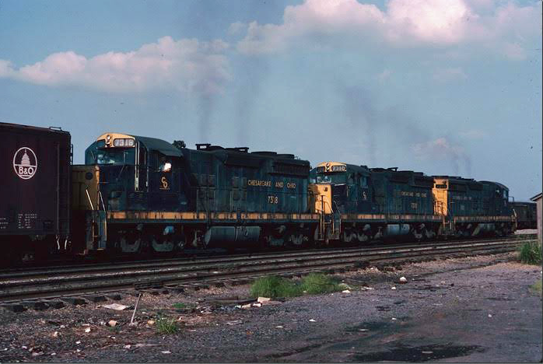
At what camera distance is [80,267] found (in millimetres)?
18672

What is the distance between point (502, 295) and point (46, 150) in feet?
41.3

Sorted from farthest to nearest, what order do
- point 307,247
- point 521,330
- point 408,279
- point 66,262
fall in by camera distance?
point 307,247
point 66,262
point 408,279
point 521,330

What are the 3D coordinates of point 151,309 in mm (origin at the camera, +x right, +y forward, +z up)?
(-2214, 11922, -2357)

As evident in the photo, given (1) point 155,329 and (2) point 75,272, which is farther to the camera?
(2) point 75,272

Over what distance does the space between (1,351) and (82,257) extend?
46.6 ft

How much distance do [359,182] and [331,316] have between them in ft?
72.9

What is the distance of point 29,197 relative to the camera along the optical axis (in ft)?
57.8

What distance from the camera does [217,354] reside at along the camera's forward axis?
26.8ft

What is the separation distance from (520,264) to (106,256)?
1404cm

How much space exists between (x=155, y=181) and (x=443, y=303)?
12.4m

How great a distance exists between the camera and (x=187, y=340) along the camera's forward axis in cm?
908

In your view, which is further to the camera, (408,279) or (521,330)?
(408,279)

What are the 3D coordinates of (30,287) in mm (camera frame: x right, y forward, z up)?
(-5391, 14492, -2360)

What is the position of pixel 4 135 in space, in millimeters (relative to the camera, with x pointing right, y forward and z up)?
(-7012, 16984, 1214)

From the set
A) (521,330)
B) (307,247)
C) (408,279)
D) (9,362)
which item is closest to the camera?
(9,362)

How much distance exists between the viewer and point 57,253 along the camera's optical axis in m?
19.3

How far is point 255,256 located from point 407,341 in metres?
15.7

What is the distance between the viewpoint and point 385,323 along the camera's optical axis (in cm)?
1035

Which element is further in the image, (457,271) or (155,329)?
(457,271)

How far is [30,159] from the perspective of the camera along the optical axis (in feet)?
58.4

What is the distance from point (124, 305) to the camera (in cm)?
1241

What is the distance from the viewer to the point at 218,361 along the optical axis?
7766 millimetres
